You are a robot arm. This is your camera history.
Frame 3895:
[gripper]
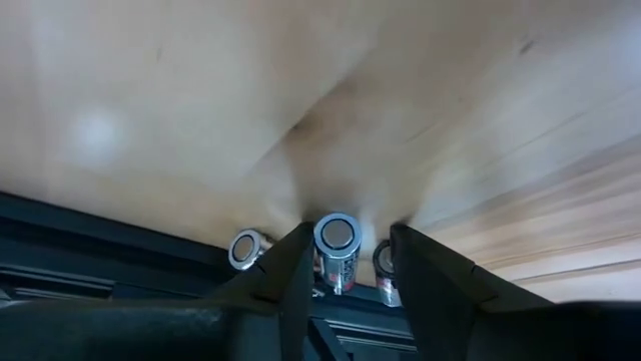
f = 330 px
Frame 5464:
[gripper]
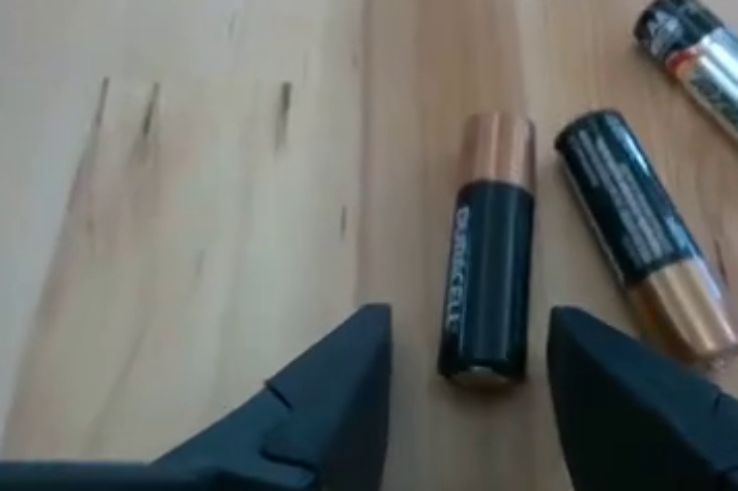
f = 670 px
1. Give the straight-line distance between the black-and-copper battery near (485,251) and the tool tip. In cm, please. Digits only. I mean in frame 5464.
1.5
